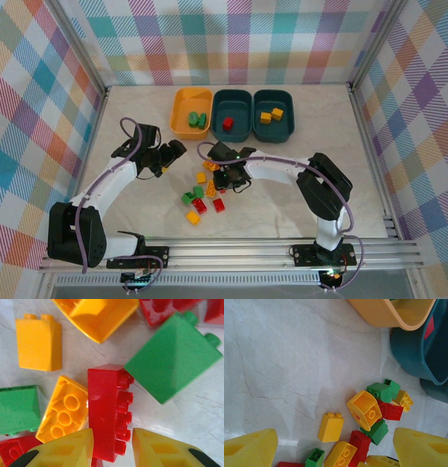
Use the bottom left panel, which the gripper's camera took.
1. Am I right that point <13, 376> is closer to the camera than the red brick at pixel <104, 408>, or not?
No.
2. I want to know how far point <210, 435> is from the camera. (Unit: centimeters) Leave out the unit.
10.5
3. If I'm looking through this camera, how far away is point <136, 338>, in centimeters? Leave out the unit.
10.2
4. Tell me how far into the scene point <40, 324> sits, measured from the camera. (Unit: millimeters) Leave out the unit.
101
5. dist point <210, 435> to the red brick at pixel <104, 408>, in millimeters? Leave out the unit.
87
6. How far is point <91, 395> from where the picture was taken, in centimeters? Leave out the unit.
8.9
